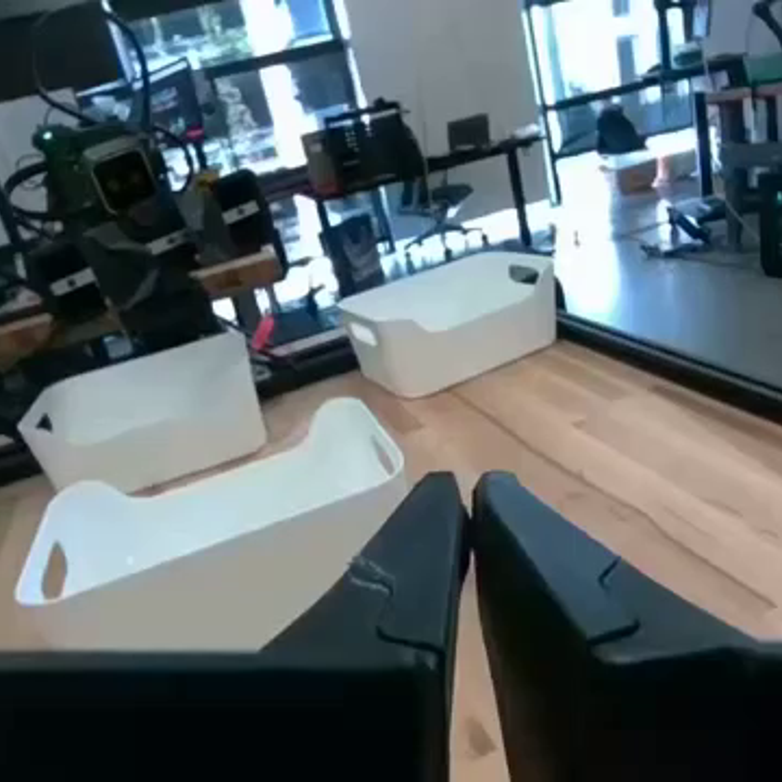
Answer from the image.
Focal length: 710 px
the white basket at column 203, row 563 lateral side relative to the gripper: Left.
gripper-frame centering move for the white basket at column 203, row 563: 108 millimetres left / 136 millimetres down.
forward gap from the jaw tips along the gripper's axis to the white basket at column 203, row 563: 184 millimetres.
